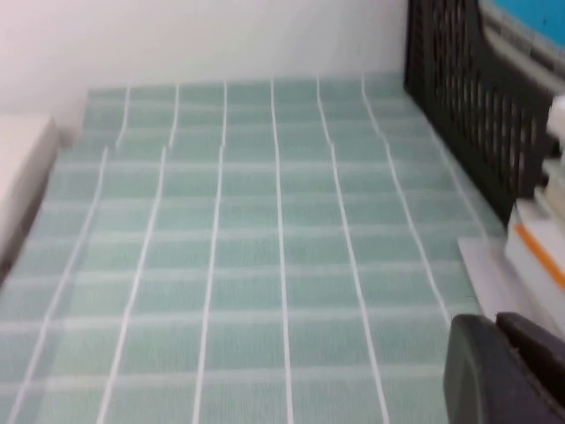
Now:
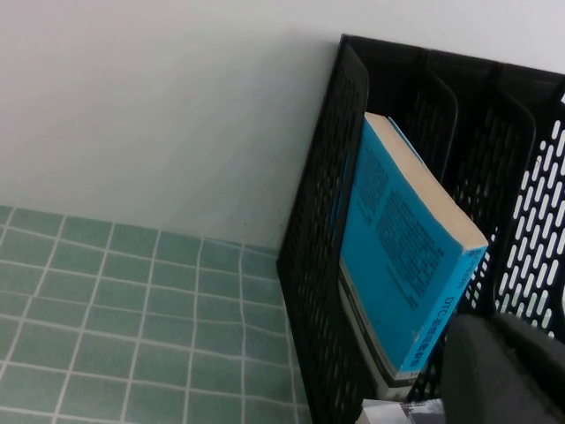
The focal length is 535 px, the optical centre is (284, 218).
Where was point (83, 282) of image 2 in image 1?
[210, 133]
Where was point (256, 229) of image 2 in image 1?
[372, 52]
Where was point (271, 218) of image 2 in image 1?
[386, 34]
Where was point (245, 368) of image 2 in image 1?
[396, 171]
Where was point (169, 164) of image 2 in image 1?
out of view
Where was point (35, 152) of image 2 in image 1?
[133, 19]
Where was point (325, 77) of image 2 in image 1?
out of view
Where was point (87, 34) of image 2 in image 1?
out of view
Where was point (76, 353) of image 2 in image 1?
[220, 184]
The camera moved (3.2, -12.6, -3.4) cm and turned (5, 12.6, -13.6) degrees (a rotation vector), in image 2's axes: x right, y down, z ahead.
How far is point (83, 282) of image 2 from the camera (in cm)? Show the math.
In image 1: (210, 133)
Lens distortion: small
Without the rotation = (210, 133) rotated by (-5, -12.6, 13.6) degrees = (105, 147)
Shift in y = 147 − 282 = -135 px
Pixels from centre = 147 − 218 = -71 px
Depth = (focal length × move down − pixels from centre × move ahead) ÷ shift = (535 × (-12.6) − (-71) × (-3.4)) ÷ (-135) = (-6741 − 241.4) ÷ (-135) = -6982.4 ÷ (-135) = 51.7 cm
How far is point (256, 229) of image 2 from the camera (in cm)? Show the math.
In image 1: (372, 52)
Lens distortion: small
Without the rotation = (372, 52) rotated by (-5, -12.6, 13.6) degrees = (284, 115)
Shift in y = 115 − 229 = -114 px
Pixels from centre = 115 − 218 = -103 px
Depth = (focal length × move down − pixels from centre × move ahead) ÷ shift = (535 × (-12.6) − (-103) × (-3.4)) ÷ (-114) = (-6741 − 350.2) ÷ (-114) = -7091.2 ÷ (-114) = 62.2 cm
